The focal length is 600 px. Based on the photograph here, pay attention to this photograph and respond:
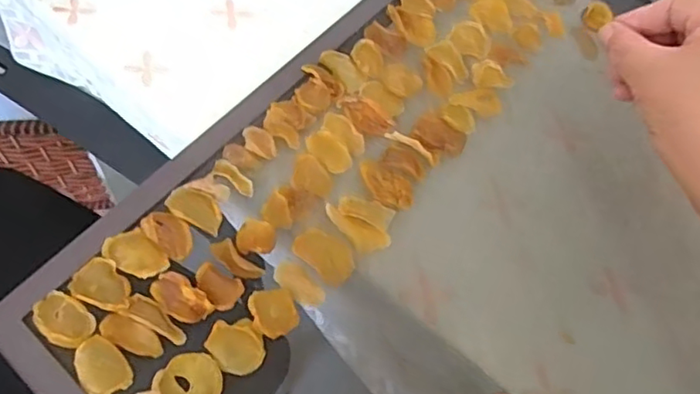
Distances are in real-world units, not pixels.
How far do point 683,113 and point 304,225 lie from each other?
0.218 metres

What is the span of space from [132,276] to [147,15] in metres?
0.222

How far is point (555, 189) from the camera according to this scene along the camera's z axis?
1.361 feet

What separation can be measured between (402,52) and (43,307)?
28.0 centimetres

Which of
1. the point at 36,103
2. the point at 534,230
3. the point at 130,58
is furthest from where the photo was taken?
the point at 36,103

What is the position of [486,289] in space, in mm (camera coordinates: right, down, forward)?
(84, 57, 372)

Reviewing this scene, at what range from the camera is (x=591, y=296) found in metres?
0.375

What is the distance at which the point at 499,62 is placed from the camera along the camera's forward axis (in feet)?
1.411

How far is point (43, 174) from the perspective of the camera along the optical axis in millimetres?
1002

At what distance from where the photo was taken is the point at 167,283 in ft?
1.152

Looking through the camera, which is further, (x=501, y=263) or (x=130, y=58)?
(x=130, y=58)

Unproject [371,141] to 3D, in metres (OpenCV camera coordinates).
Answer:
(0.014, -0.036, 0.399)

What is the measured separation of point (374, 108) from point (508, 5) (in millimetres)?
143

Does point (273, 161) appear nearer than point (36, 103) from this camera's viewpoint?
Yes

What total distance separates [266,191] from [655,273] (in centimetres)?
25.4

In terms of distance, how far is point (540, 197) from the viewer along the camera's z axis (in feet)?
1.348

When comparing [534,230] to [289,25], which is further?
[289,25]

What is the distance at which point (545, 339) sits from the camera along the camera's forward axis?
1.174ft

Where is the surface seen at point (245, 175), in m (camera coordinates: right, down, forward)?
(-0.067, -0.014, 0.385)

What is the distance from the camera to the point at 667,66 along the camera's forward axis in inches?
12.77

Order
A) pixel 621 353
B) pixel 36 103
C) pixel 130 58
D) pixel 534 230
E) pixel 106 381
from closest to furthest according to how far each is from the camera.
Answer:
pixel 106 381
pixel 621 353
pixel 534 230
pixel 130 58
pixel 36 103

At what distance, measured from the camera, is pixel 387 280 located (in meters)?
0.371

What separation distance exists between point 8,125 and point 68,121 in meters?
0.375
